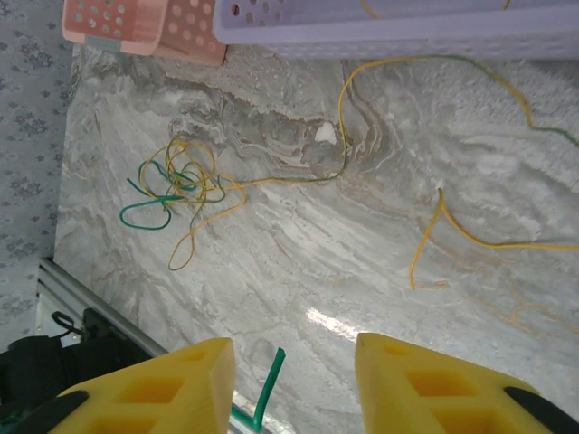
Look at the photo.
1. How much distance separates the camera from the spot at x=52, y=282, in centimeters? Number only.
65.0
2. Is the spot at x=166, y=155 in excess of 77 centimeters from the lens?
No
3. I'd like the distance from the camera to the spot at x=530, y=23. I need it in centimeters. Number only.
14.9
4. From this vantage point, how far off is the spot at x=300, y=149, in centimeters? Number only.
31.9
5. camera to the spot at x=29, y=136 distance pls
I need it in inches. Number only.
24.5
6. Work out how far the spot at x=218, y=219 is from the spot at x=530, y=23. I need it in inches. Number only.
12.1
